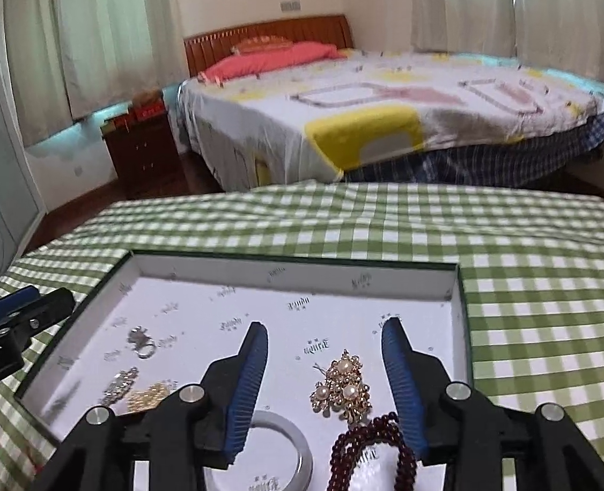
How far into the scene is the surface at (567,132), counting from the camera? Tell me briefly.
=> The depth of the surface at (567,132) is 75.8 cm.
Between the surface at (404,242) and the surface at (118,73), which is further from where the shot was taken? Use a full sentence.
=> Of the surface at (118,73) and the surface at (404,242), the more remote from the camera is the surface at (118,73).
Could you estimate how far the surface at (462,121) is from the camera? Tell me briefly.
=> The surface at (462,121) is at a depth of 57.9 cm.
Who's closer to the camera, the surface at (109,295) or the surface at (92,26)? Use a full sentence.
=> Between the surface at (109,295) and the surface at (92,26), the one closer to the camera is the surface at (109,295).
